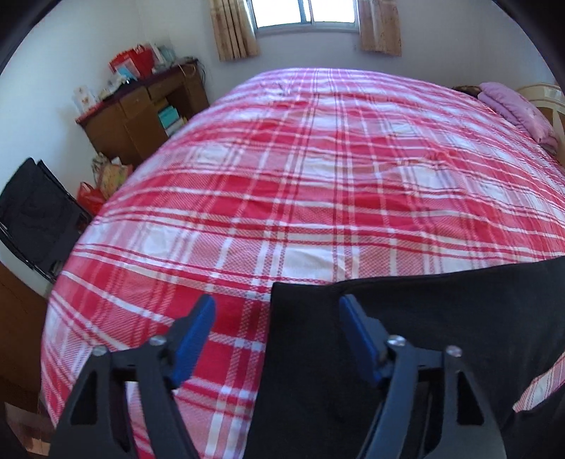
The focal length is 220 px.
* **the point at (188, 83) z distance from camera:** 59.5 inches.
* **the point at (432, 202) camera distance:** 8.7 inches.
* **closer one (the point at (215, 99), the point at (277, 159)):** The point at (277, 159).
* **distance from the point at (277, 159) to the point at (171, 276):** 8.5 inches.
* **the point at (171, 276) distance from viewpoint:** 7.4 inches.
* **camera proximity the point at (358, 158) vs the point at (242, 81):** The point at (358, 158).
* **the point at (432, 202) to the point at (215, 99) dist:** 94.8 inches.
